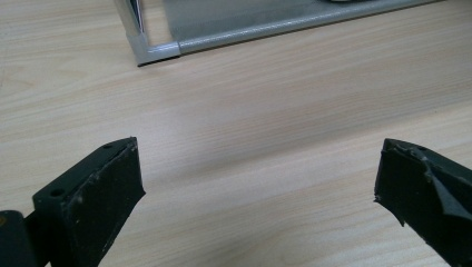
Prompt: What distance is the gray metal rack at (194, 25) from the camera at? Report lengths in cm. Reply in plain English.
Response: From the lens, the gray metal rack at (194, 25) is about 21.5 cm away.

